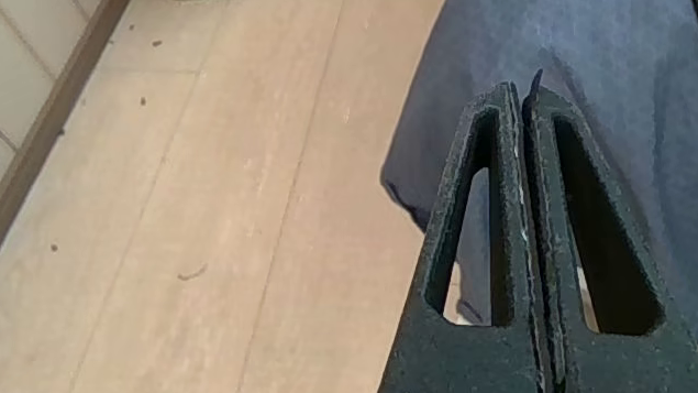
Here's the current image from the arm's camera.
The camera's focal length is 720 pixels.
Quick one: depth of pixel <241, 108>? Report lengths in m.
Approximately 1.247 metres.
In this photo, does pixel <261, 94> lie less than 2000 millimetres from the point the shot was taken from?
Yes.
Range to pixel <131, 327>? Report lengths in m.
Approximately 1.077 metres.
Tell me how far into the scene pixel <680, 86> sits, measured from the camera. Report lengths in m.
Approximately 0.333 metres.
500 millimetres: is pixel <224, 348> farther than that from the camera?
Yes.
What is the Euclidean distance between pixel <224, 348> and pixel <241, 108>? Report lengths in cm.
Approximately 41.9 centimetres.
